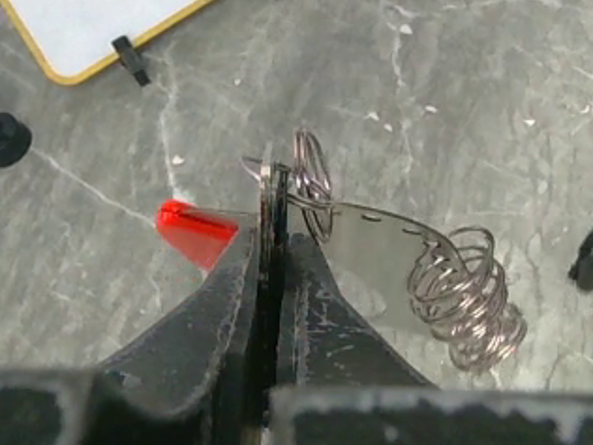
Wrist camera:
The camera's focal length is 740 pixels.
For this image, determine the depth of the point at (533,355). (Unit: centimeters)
41.2
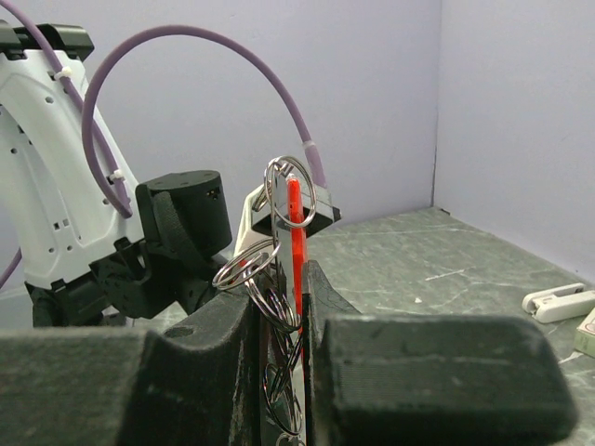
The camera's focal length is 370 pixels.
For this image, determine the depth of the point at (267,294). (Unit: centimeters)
11.6
